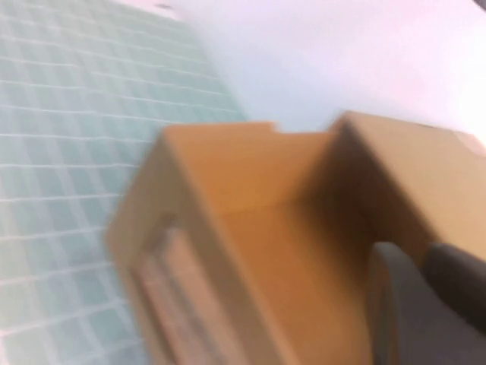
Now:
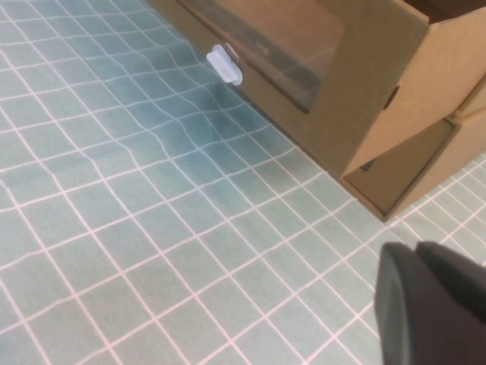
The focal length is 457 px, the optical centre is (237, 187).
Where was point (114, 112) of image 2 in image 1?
[31, 337]
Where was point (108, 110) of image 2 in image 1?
[25, 333]
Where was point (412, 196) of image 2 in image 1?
out of view
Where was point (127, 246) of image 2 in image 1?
out of view
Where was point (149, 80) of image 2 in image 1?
[91, 280]
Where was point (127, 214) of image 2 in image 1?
out of view
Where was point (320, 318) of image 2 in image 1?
out of view
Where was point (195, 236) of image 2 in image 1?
out of view
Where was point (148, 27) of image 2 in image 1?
[111, 194]
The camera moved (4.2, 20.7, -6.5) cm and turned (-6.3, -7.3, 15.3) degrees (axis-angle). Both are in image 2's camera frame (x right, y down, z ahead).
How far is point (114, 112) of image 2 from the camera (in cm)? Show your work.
Match in image 1: (31, 337)
Lens distortion: small
With the camera's turn undone = (31, 337) rotated by (6.3, 7.3, -15.3) degrees = (139, 316)
Disparity in y = 316 - 112 = 204 px
Pixels from centre = 316 - 187 = 129 px
Depth = (focal length × move down - pixels from centre × move ahead) / disparity = (457 × 20.7 - 129 × (-6.5)) / 204 = (9459.9 - (-838.5)) / 204 = 10298.4 / 204 = 50.5 cm
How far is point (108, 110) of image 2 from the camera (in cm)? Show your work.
Match in image 1: (25, 333)
Lens distortion: small
With the camera's turn undone = (25, 333) rotated by (6.3, 7.3, -15.3) degrees = (133, 314)
Disparity in y = 314 - 110 = 204 px
Pixels from centre = 314 - 187 = 127 px
Depth = (focal length × move down - pixels from centre × move ahead) / disparity = (457 × 20.7 - 127 × (-6.5)) / 204 = (9459.9 - (-825.5)) / 204 = 10285.4 / 204 = 50.4 cm
